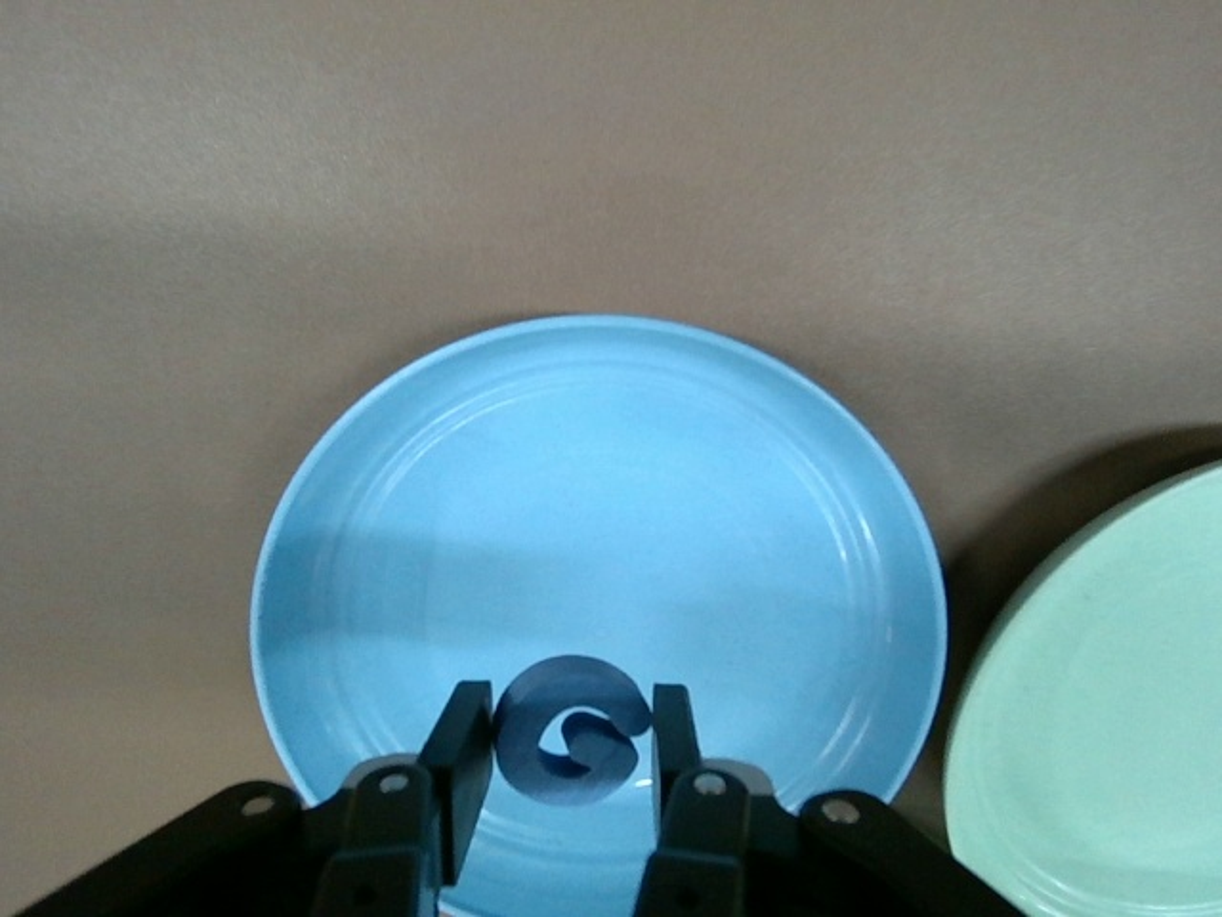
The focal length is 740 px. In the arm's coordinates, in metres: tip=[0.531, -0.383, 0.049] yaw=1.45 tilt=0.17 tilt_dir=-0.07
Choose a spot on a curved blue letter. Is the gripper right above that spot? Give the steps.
Curved blue letter: at (566, 759)
Spot straight below the gripper: (570, 746)
Gap right in the image ≈ 0.000 m
Gap up in the image ≈ 0.003 m
Image right, in the arm's axes = (cos(yaw), sin(yaw)) = (cos(1.45), sin(1.45)) = (0.121, 0.993)
Image up, in the arm's axes = (-sin(yaw), cos(yaw)) = (-0.993, 0.121)
Move = gap right · image right + gap up · image up = 0.000 · (0.121, 0.993) + 0.003 · (-0.993, 0.121) = (-0.003, 0.000) m
Goal = tip + move = (0.531, -0.383) + (-0.003, 0.000) = (0.528, -0.383) m
Length of the move = √((-0.003)² + 0.000²) = 0.003 m
Lined up (within 0.02 m)? 0.003 < 0.02, so yes
